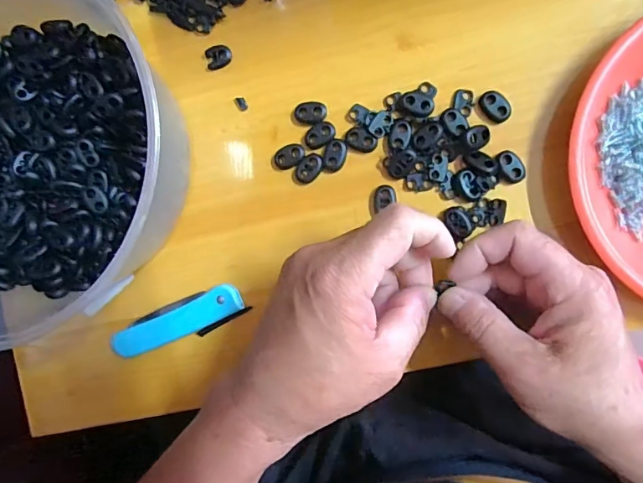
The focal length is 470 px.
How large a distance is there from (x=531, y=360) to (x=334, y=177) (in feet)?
0.543

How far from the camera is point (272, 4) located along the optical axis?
327 millimetres

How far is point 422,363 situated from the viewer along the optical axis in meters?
0.318

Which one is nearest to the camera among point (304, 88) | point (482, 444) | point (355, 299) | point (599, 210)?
point (355, 299)

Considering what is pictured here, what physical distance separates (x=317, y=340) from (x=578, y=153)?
0.627 ft

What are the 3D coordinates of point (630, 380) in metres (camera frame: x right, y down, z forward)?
(0.151, 0.068, 0.231)

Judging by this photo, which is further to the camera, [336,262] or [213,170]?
[213,170]

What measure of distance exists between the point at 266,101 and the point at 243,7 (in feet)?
0.221

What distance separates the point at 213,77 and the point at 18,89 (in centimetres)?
14.0

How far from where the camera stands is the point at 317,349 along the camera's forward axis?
223 millimetres

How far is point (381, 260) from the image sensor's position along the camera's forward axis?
22.6cm

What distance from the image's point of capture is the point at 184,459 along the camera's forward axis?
249 mm

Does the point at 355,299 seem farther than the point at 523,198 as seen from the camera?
No

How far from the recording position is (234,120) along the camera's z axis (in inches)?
13.15

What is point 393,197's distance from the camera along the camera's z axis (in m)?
0.315

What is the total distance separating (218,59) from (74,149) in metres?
0.118

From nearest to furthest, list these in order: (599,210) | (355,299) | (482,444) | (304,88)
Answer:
(355,299) → (599,210) → (304,88) → (482,444)

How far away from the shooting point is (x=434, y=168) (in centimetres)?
30.6

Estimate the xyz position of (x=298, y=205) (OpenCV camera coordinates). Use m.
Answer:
(-0.016, -0.025, 0.327)

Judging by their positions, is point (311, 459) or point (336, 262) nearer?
point (336, 262)

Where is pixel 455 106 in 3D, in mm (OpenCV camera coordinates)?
(87, -88, 308)

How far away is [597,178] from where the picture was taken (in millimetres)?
283

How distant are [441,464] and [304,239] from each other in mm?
203
